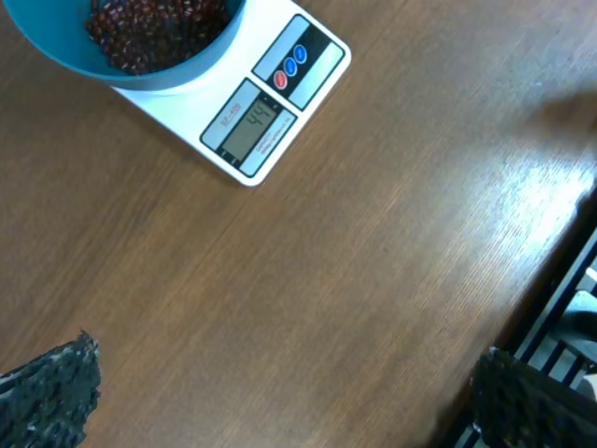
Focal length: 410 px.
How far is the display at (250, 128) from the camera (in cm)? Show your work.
Real span ≈ 5.2 cm
Edge pixels: (231, 155), (267, 106)
Span in the image = √((267 − 231)² + (155 − 106)²) = 61 px
Distance = focal length × real span / span in the image = 410 × 5.2 / 61 = 35.0 cm
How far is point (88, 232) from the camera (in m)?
0.35
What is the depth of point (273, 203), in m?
0.36
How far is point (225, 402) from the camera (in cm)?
34.3
